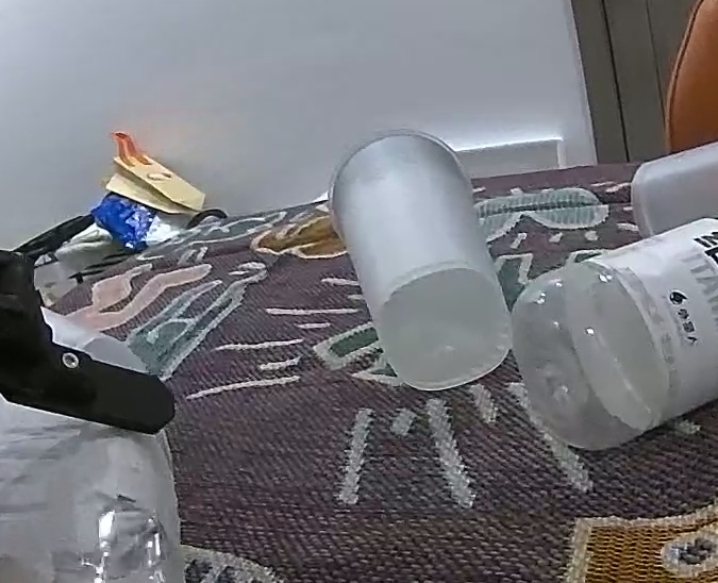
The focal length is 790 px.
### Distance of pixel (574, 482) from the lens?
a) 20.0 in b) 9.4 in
b

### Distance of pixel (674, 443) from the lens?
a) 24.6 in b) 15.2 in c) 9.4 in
c

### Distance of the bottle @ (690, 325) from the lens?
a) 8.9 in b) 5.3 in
a

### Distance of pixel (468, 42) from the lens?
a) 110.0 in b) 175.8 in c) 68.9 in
c

